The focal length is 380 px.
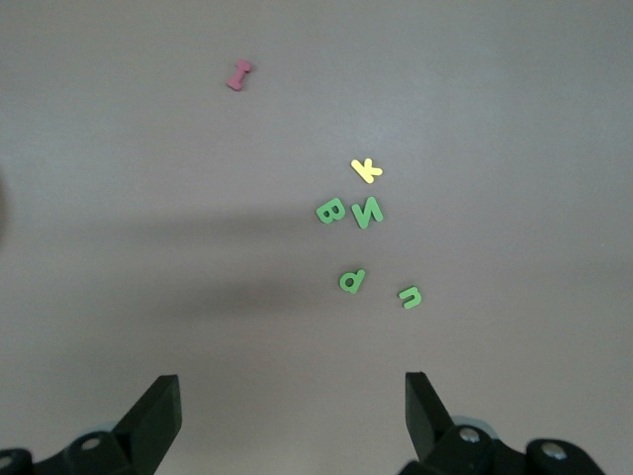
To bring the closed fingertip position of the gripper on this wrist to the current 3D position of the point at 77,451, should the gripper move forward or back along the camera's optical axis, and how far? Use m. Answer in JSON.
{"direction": "back", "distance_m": 0.064}

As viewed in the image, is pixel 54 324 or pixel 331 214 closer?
pixel 331 214

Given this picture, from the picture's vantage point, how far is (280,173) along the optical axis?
45.4 centimetres

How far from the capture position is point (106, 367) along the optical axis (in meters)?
0.501

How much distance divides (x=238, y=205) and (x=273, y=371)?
0.220 metres

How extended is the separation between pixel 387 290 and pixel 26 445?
0.537 metres

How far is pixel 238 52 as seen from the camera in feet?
1.416

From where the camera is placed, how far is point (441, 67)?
16.98 inches

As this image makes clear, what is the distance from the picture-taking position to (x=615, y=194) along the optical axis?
1.489 feet

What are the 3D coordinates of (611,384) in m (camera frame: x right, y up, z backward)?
(0.384, -0.190, -0.496)

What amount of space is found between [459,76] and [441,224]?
0.557 ft

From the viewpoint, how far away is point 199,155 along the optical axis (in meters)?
0.452

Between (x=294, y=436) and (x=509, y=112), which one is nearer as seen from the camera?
(x=509, y=112)

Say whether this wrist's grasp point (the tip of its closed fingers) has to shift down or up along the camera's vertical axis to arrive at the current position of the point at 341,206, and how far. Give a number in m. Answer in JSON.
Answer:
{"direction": "up", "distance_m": 0.098}

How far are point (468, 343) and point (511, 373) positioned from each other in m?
0.073

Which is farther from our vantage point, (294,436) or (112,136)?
(294,436)

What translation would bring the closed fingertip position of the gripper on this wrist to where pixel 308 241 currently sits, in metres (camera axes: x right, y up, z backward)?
(-0.002, 0.056, -0.304)

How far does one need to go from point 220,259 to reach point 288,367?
166 millimetres

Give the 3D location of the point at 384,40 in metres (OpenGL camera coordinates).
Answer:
(0.074, 0.223, -0.427)

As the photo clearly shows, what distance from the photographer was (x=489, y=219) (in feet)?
1.511

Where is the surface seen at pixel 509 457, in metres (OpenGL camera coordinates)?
(0.051, -0.058, -0.101)

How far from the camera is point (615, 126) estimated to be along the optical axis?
44.0cm

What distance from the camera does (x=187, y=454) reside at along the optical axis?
52.3 centimetres

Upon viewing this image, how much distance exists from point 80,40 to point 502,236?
21.41 inches

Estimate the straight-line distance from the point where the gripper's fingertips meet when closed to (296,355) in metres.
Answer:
0.343
